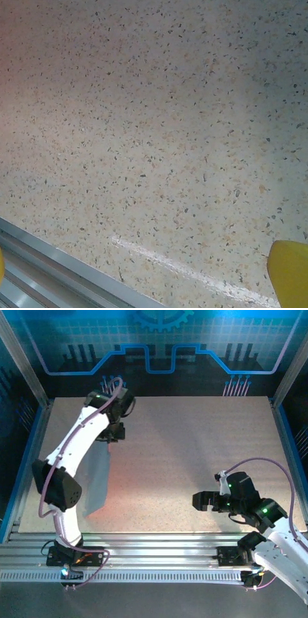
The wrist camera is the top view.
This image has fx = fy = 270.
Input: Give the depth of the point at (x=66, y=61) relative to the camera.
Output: Maybe 29.7 centimeters.
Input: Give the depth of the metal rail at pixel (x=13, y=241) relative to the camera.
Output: Maybe 30.7 centimeters.
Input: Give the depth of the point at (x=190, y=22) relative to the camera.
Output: Maybe 23.2 centimeters.
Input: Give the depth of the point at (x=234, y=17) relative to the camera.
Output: Maybe 21.6 centimeters.
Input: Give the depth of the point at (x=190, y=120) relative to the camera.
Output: Maybe 22.2 centimeters.
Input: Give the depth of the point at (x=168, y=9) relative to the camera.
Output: Maybe 24.4 centimeters.
